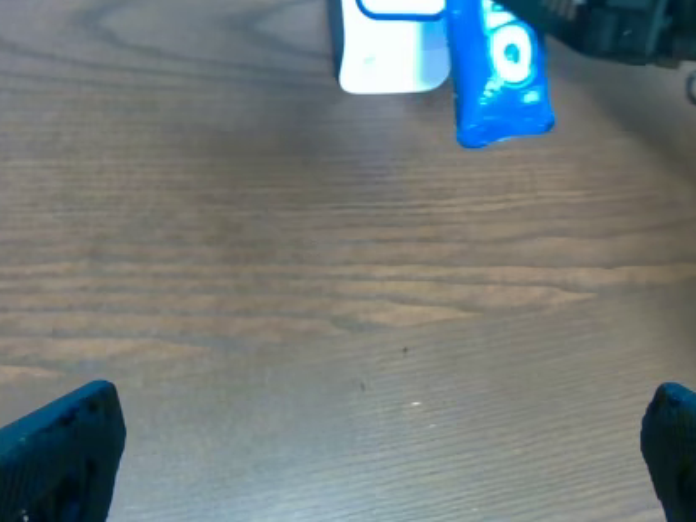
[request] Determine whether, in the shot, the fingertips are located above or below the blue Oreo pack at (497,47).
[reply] Below.
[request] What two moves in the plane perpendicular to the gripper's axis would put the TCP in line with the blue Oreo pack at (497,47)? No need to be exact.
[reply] Right by 6 centimetres and up by 3 centimetres.
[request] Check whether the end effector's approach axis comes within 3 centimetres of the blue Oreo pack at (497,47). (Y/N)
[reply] N.
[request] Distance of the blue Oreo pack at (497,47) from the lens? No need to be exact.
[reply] Around 29 centimetres.
